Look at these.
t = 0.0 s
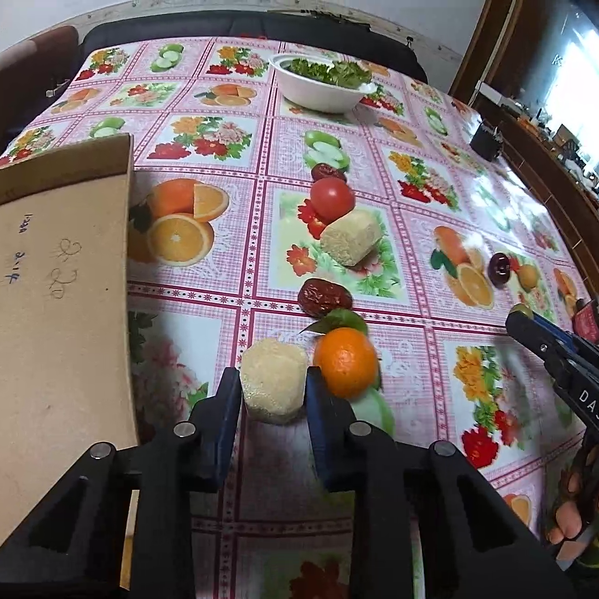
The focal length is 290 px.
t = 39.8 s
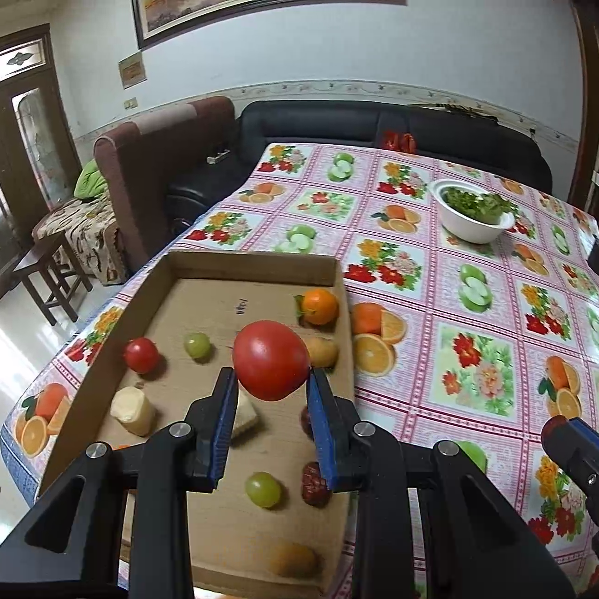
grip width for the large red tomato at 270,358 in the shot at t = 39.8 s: 3.1 cm
